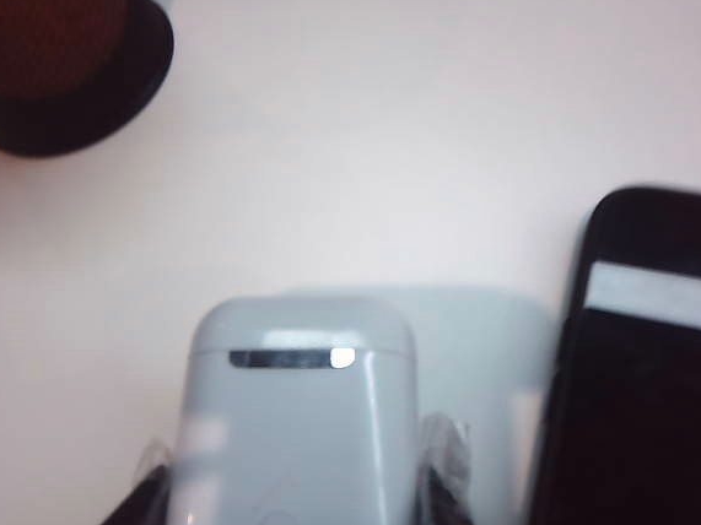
[INFO] depth to the surface at column 567, row 393: 129 mm
[INFO] the surface at column 1, row 99 camera depth: 186 mm
[INFO] the surface at column 674, row 179 range from camera: 154 mm
[INFO] estimated depth of the surface at column 100, row 437: 154 mm
[INFO] nearer item, the surface at column 206, row 122 vs the surface at column 433, row 318: the surface at column 433, row 318
[INFO] the surface at column 100, row 437 distance from the surface at column 674, row 179: 173 mm
[INFO] distance from camera to the surface at column 334, row 33: 199 mm
